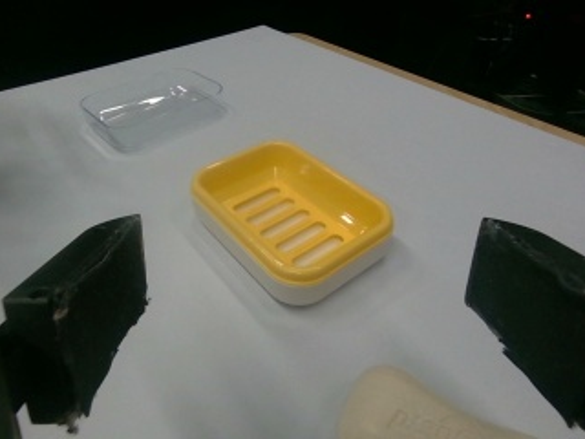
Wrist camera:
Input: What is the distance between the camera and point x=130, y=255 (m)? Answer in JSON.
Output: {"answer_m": 0.080}
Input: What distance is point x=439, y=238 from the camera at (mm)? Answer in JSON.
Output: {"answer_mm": 295}
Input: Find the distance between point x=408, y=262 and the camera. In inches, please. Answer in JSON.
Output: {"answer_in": 10.9}
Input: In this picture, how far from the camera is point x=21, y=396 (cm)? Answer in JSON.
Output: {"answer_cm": 6.1}
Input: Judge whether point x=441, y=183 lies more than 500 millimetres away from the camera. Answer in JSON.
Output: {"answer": false}
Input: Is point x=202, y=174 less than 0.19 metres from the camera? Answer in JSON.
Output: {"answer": false}
